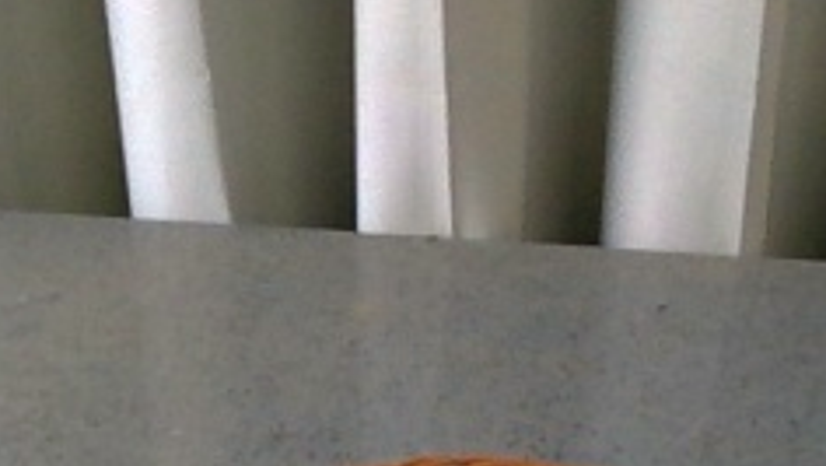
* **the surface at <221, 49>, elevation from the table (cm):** 9.7
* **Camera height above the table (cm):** 31.4
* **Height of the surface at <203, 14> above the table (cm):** 11.6
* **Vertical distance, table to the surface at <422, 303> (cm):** 0.0
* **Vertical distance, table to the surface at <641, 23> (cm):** 11.5
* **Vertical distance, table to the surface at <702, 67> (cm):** 9.8
